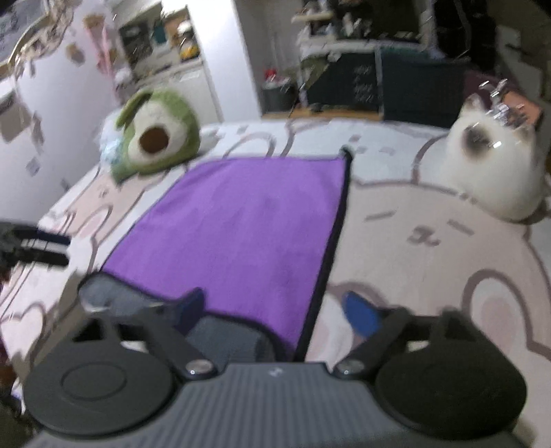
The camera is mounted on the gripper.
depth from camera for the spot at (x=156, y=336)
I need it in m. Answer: Its depth is about 0.069 meters.
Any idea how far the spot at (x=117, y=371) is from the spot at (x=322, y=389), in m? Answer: Roughly 0.049 meters in a straight line.
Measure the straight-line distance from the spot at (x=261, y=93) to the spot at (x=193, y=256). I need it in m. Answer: The distance is about 2.153 meters.
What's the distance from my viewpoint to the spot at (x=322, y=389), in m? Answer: I'd estimate 0.049 meters.
